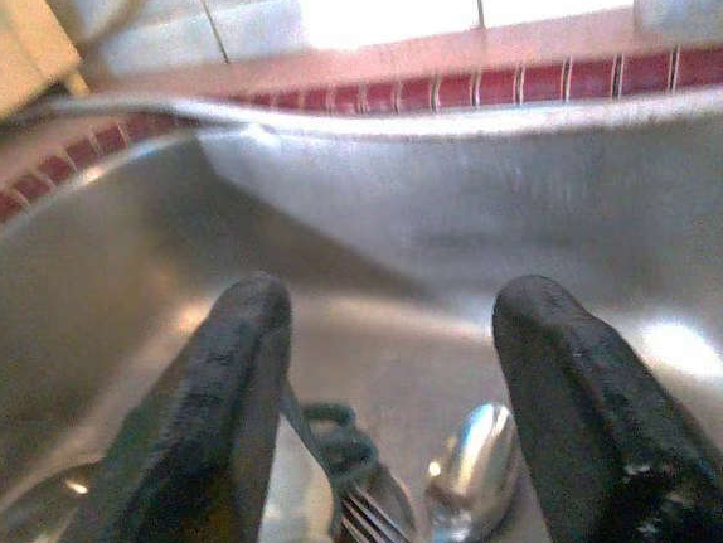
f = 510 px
[request] The fork at (x=373, y=528) is how far from the point at (x=349, y=502) in m? Just the number.
[reply] 0.016
[request] The point at (x=370, y=348) is how far from the point at (x=607, y=223) in m? Just the number.
[reply] 0.158
[request] The point at (x=567, y=428) is how far from the point at (x=219, y=132) in m? Just the number.
[reply] 0.271
[request] The point at (x=165, y=309) is how far from the point at (x=411, y=203) in m? Just the number.
[reply] 0.197
[request] Looking at this photo, what's the depth of the point at (x=370, y=348) in m? Just the number.
[reply] 0.319
[request] Note to self: check how much farther the point at (x=165, y=309) is from the camera than the point at (x=607, y=223). In m, please. Just the number.
[reply] 0.138
[request] Say which is nearer to the lens: the fork at (x=373, y=528) or the point at (x=219, y=132).
[reply] fork at (x=373, y=528)
[request] Tell me the distance from the viewpoint to the point at (x=349, y=502). In m, please. Just the number.
[reply] 0.245
